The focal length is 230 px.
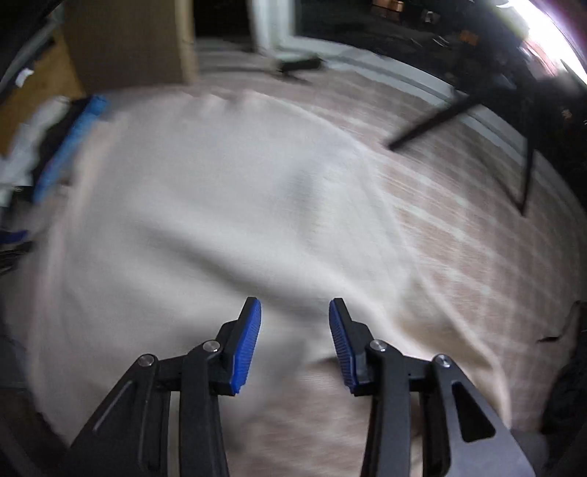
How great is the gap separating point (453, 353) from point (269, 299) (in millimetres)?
165

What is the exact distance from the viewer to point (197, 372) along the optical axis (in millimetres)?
63

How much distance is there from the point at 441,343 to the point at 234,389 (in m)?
0.17

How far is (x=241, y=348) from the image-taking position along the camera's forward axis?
0.08m

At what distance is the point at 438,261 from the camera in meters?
0.18

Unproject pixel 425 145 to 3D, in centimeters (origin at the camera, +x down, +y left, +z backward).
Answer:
(-12.4, -16.2, -22.5)

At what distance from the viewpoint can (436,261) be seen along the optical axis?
17.8 cm

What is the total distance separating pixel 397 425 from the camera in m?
0.04

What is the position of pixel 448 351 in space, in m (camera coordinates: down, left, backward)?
(0.090, -0.132, -0.143)

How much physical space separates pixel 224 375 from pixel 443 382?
7.7 centimetres

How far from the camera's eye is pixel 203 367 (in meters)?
0.07

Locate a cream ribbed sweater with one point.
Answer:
(228, 219)

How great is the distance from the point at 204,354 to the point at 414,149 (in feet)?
0.91

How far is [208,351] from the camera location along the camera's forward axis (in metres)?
0.07

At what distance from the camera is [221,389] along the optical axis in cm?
6.6
